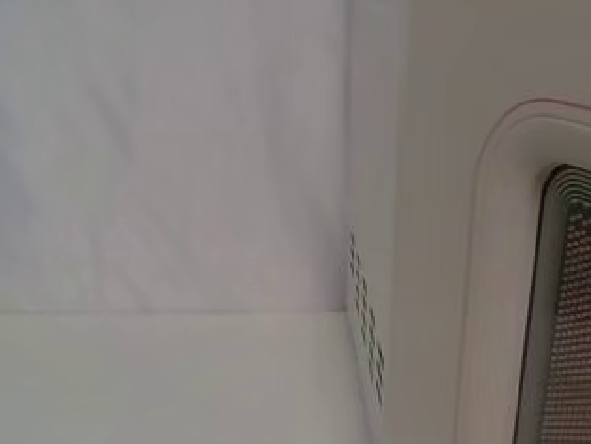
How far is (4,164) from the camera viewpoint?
0.551m

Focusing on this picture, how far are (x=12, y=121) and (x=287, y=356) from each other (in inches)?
9.67

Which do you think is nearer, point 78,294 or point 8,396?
point 8,396

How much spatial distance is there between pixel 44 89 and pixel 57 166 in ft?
0.175

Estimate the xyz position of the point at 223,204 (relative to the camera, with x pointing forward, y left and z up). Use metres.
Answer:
(0.558, 0.051, 0.012)

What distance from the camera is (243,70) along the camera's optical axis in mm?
524

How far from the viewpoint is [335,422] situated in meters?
0.439

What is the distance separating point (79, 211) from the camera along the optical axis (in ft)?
1.842

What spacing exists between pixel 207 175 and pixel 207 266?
7.0 cm

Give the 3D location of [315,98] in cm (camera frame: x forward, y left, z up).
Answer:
(52.9, -1.5, 8.5)

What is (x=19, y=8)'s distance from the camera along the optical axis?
1.688ft

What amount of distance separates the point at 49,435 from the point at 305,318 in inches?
8.19

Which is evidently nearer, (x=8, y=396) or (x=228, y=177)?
(x=8, y=396)

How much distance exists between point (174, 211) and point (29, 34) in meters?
0.147

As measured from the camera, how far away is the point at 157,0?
20.10 inches

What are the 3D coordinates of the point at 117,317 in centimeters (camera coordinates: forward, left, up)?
(57.6, 13.2, -7.2)

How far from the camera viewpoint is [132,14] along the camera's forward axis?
0.514 metres

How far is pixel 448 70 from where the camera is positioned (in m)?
0.212

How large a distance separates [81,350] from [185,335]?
2.76 inches

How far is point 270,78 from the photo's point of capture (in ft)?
1.723
